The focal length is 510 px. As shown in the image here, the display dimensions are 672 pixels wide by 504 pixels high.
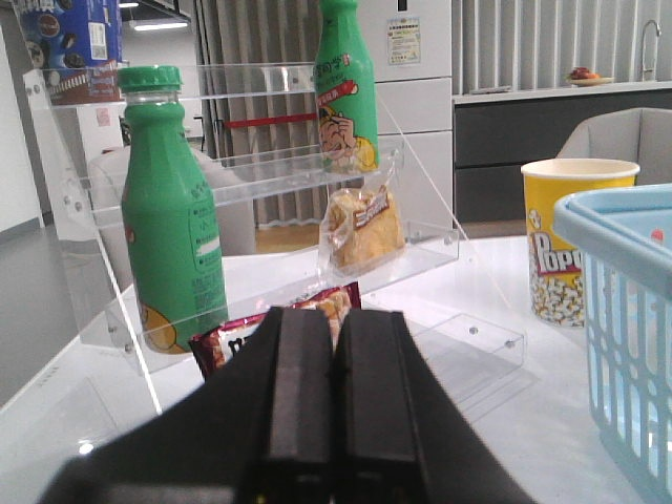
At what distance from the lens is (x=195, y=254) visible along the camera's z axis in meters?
0.371

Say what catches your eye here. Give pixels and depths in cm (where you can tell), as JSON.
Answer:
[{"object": "green bottle", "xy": [169, 210], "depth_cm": 35.7}, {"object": "clear acrylic rack", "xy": [264, 169]}]

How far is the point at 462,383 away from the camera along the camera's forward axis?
502 millimetres

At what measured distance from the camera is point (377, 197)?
1.618 feet

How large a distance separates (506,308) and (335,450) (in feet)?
2.055

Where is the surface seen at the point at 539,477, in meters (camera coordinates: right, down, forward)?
(0.148, 0.181, 0.379)

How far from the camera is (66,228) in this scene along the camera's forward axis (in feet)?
1.439

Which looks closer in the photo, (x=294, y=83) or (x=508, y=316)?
(x=294, y=83)

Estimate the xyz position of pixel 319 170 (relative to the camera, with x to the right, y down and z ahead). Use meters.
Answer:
(-0.018, -0.060, 0.529)

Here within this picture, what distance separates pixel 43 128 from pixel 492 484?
0.457 metres

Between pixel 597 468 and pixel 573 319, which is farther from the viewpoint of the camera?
pixel 573 319

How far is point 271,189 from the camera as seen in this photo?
0.488 meters

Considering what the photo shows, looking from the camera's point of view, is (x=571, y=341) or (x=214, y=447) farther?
(x=571, y=341)

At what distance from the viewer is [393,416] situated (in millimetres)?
78

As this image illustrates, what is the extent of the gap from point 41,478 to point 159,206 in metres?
0.250

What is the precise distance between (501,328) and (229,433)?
578 mm

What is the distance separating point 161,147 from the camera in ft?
1.176

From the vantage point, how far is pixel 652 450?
0.330 m
